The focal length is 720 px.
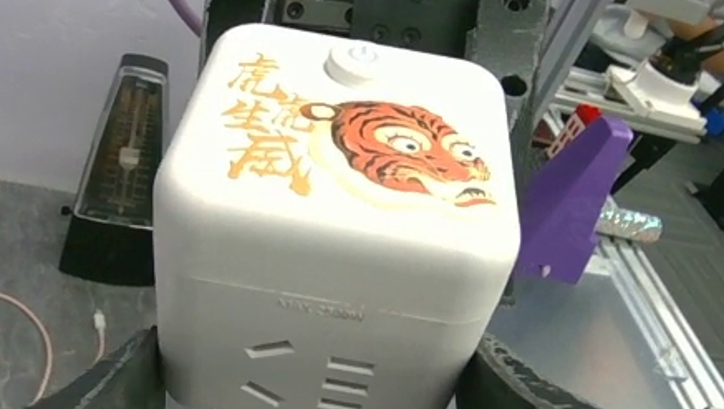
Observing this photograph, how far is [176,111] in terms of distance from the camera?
2.461 feet

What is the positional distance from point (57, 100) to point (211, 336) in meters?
0.682

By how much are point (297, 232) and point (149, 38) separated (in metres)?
0.652

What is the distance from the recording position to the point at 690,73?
4.522 feet

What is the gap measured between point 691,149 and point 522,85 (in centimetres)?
402.6

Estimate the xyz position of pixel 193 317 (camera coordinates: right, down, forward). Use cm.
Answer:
(-2.8, 1.9, 11.5)

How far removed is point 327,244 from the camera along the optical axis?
10.3 cm

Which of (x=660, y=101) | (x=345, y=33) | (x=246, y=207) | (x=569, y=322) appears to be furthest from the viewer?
(x=660, y=101)

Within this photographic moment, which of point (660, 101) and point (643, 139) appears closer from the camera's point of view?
point (660, 101)

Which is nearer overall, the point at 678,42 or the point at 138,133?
the point at 138,133

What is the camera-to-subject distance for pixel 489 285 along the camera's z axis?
0.353 ft

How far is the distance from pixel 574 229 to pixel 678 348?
0.651ft

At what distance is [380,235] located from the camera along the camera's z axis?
10.4 centimetres

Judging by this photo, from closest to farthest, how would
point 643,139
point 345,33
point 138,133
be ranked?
point 345,33 < point 138,133 < point 643,139

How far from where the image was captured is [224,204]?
102 mm

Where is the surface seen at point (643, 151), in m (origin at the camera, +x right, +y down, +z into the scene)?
(0.656, -0.121, 1.730)

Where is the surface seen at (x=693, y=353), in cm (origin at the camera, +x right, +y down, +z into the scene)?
(39.9, 18.2, 87.8)

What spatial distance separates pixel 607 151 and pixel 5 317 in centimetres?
61.9

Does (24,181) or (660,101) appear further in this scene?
(660,101)

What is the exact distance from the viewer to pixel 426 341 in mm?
115

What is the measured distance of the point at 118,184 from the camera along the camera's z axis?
607mm

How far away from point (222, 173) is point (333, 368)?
3.9 cm

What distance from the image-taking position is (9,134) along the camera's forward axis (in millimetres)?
736
